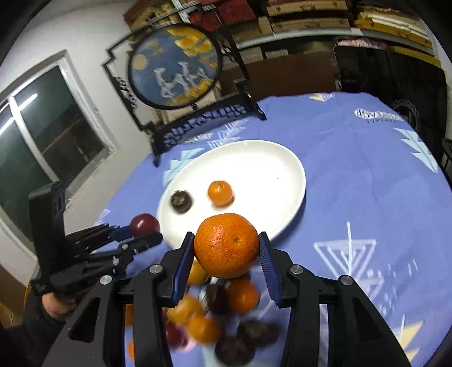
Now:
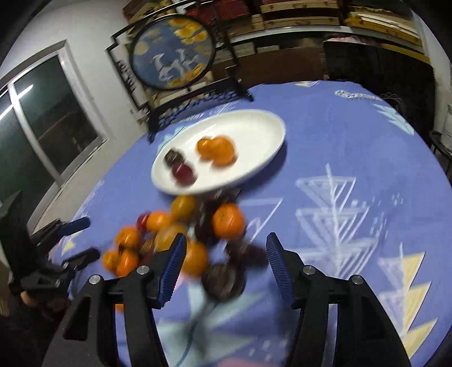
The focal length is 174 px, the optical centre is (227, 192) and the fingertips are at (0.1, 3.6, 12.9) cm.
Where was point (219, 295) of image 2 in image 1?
[232, 362]
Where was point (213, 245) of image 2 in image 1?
[226, 322]
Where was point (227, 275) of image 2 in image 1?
[239, 350]
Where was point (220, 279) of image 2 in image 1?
[233, 352]
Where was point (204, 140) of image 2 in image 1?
[214, 186]
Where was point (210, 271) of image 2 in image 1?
[223, 343]
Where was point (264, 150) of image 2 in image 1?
[283, 206]
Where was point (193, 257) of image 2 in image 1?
[207, 328]
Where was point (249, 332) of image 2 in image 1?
out of view
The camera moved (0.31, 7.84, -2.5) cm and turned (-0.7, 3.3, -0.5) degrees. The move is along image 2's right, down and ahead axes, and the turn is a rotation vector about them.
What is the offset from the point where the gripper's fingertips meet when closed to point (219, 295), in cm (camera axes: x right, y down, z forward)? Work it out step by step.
In image 1: (232, 362)
Lens distortion: too large to triangulate
Depth ≈ 13.6 cm
Right of the camera ≈ -0.7 cm
Down from the camera ≈ 9.3 cm
From the fingertips = (right, down, depth) − fingertips = (-0.7, 9.3, 13.6) − (0.1, 3.6, 12.9) = (-0.8, 5.7, 0.7) cm
Between the fingers? no
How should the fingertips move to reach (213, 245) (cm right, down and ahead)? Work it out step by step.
In image 1: (226, 322)
Lens distortion: too large to triangulate
Depth ≈ 19.6 cm
Right of the camera ≈ -1.6 cm
Down from the camera ≈ 6.2 cm
From the fingertips = (right, down, depth) − fingertips = (-1.6, 6.2, 19.6) − (0.1, 3.6, 12.9) = (-1.7, 2.6, 6.7) cm
Between the fingers? no
